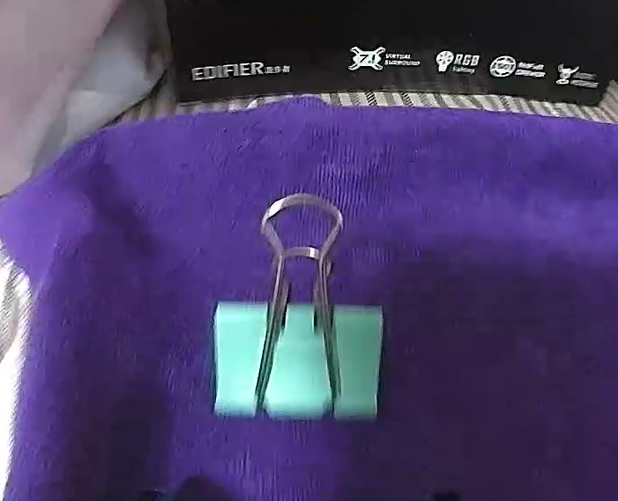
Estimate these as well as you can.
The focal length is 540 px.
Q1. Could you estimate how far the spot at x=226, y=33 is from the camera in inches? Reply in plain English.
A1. Close to 7.9 inches.

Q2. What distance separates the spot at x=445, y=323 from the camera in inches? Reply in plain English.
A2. About 6.0 inches from the camera.

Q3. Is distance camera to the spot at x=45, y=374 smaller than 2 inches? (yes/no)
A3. No.

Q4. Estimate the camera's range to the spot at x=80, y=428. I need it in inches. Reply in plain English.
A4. About 4.2 inches.

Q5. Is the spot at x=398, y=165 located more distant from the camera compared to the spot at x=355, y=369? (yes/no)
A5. Yes.

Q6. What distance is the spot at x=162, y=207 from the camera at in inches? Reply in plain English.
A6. 6.1 inches or so.

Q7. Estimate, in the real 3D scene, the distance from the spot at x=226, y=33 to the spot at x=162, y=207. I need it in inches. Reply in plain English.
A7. About 3.5 inches apart.

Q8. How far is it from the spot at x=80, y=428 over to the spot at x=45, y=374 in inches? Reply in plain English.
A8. 0.6 inches or so.

